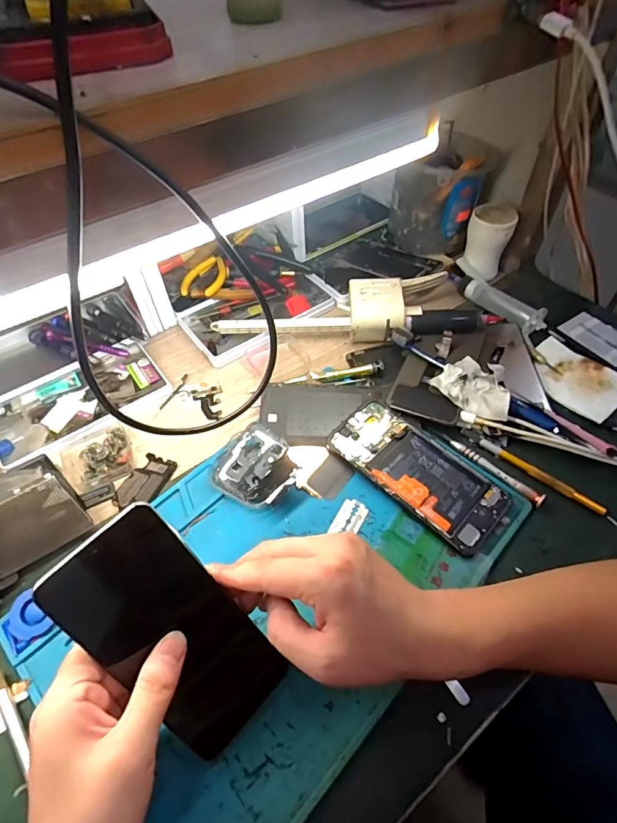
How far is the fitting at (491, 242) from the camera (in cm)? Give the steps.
Edge pixels: (501, 203), (474, 278)
Real span across the line of sight ≈ 10.2 cm
Span in the image = √((501 - 474)² + (278 - 203)²) = 80 px
Focal length ≈ 450 px
Distance = focal length × real span / span in the image = 450 × 10.2 / 80 = 57.4 cm
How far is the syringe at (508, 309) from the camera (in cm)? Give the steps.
Edge pixels: (458, 286), (546, 326)
Real span across the line of sight ≈ 11.9 cm
Span in the image = √((546 - 458)² + (326 - 286)²) = 97 px
Distance = focal length × real span / span in the image = 450 × 11.9 / 97 = 55.2 cm
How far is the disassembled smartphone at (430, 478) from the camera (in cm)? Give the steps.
Edge pixels: (348, 415), (493, 531)
Real span across the line of sight ≈ 17.0 cm
Span in the image = √((493 - 348)² + (531 - 415)²) = 186 px
Distance = focal length × real span / span in the image = 450 × 17.0 / 186 = 41.1 cm
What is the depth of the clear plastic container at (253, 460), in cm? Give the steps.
Edge pixels: (282, 439), (226, 495)
Real span across the line of sight ≈ 7.3 cm
Span in the image = √((282 - 226)² + (495 - 439)²) = 79 px
Distance = focal length × real span / span in the image = 450 × 7.3 / 79 = 41.6 cm
